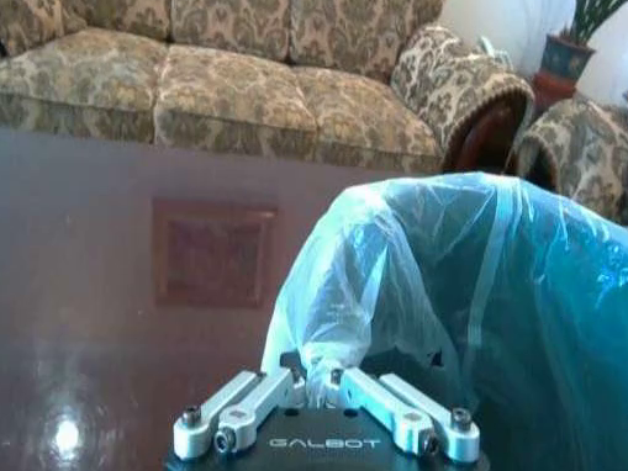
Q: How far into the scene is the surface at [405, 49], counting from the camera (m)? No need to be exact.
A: 1.95
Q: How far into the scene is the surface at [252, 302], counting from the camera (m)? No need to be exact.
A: 0.65
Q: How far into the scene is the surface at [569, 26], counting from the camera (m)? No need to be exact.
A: 2.56
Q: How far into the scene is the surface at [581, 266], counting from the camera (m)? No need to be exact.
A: 0.27
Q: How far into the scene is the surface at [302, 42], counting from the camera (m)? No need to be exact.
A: 1.82
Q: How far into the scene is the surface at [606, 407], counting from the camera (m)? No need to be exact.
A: 0.26
